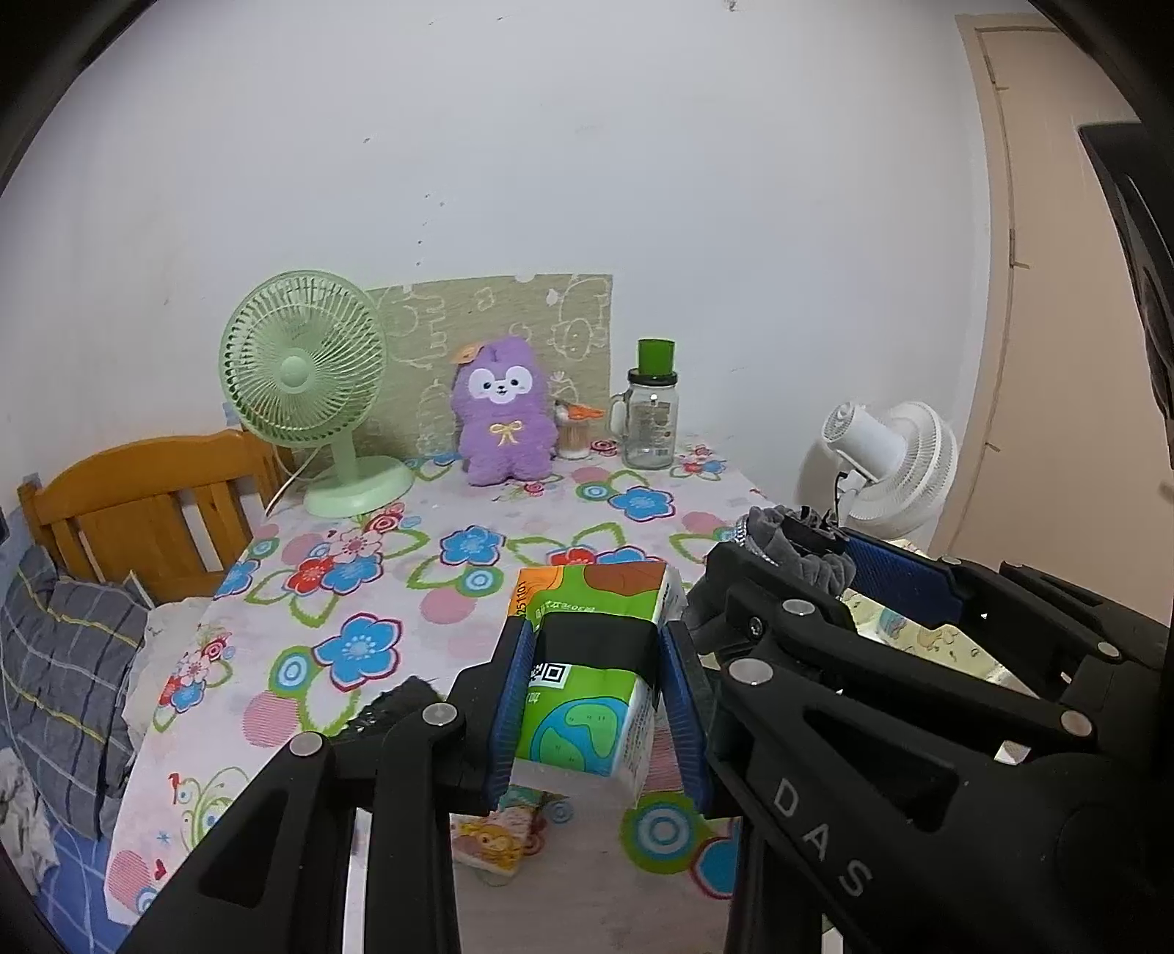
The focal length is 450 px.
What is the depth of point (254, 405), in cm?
41.1
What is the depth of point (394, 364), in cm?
64.0
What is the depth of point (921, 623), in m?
0.103
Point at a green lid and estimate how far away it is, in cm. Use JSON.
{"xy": [654, 352], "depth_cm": 59.3}
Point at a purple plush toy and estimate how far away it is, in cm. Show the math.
Pixel: (499, 392)
Opposite edges: (459, 418), (547, 404)
Apparent span = sqrt((547 - 459)^2 + (418 - 404)^2) = 89 px
Actual span: about 12.8 cm
Distance = focal length * actual span / apparent span = 450 * 12.8 / 89 = 64.7 cm
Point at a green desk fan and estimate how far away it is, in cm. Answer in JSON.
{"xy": [303, 352], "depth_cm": 39.6}
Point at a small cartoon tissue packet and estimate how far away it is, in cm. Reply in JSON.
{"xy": [596, 617], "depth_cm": 11.9}
